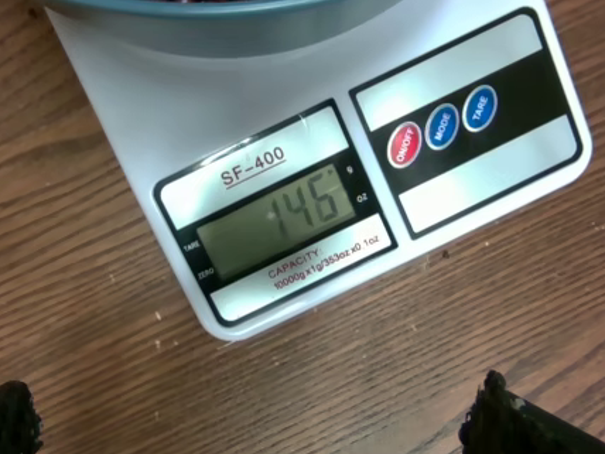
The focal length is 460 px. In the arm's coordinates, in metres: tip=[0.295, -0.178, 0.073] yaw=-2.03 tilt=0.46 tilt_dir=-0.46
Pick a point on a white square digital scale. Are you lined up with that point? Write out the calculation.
White square digital scale: pixel (445, 204)
Spot straight below the gripper: (260, 337)
Error right in the image ≈ 0.065 m
Error up in the image ≈ 0.050 m
Image right, in the arm's axes = (cos(yaw), sin(yaw)) = (cos(-2.03), sin(-2.03)) = (-0.443, -0.896)
Image up, in the arm's axes = (-sin(yaw), cos(yaw)) = (0.896, -0.443)
Move = error right × image right + error up × image up = 0.065 × (-0.443, -0.896) + 0.050 × (0.896, -0.443) = (0.016, -0.080) m
Target = tip + move = (0.295, -0.178) + (0.016, -0.080) = (0.311, -0.258) m
Length of the move = √(0.016² + (-0.080)²) = 0.082 m
Lined up (within 0.02 m)? 0.082 ≥ 0.02, so no
